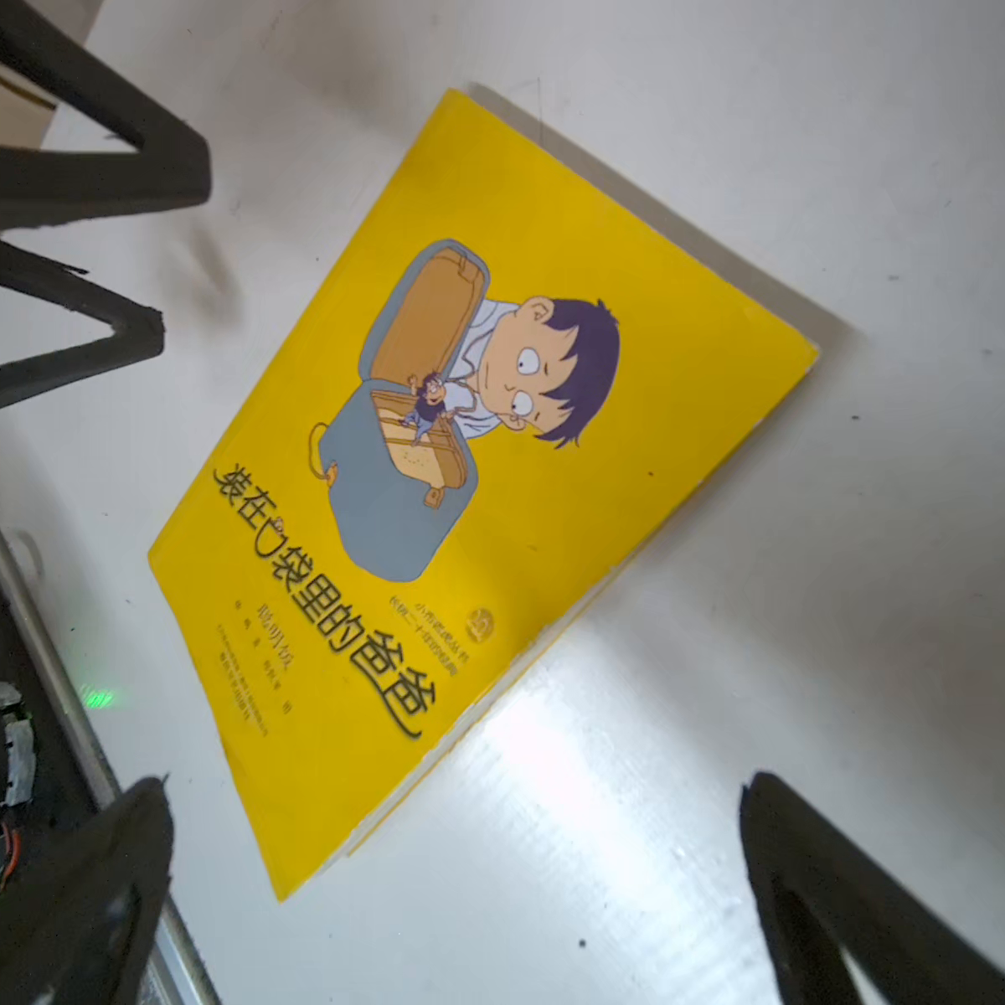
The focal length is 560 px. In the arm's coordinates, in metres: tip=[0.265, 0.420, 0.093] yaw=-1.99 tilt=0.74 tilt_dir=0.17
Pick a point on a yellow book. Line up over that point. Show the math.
Yellow book: pixel (522, 374)
Spot straight below the gripper: (569, 712)
Error right in the image: about -0.009 m
Error up in the image: about 0.094 m
Image right, in the arm's axes = (cos(yaw), sin(yaw)) = (cos(-1.99), sin(-1.99)) = (-0.407, -0.913)
Image up, in the arm's axes = (-sin(yaw), cos(yaw)) = (0.913, -0.407)
Move = error right * image right + error up * image up = -0.009 * (-0.407, -0.913) + 0.094 * (0.913, -0.407) = (0.089, -0.030) m
New position = tip + move = (0.265, 0.420) + (0.089, -0.030) = (0.354, 0.390) m
Length of the move = sqrt(0.089^2 + (-0.030)^2) = 0.094 m
Lined up already (within 0.02 m)? 0.094 >= 0.02, so no
